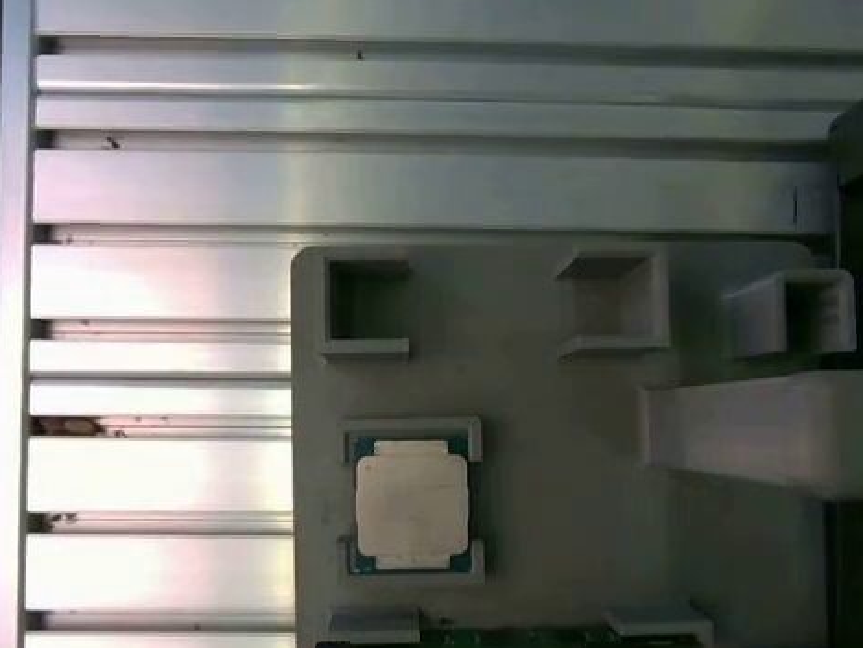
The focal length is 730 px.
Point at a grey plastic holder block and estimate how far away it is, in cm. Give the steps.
Location: (832, 434)
Endpoints: (791, 377), (791, 486)
Apparent span = 486 - 377 = 109 px
True span ≈ 2.6 cm
Depth = focal length · true span / apparent span = 730 · 2.6 / 109 = 17.4 cm
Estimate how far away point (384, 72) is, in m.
0.31
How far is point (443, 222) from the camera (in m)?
0.30
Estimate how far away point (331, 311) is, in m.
0.26
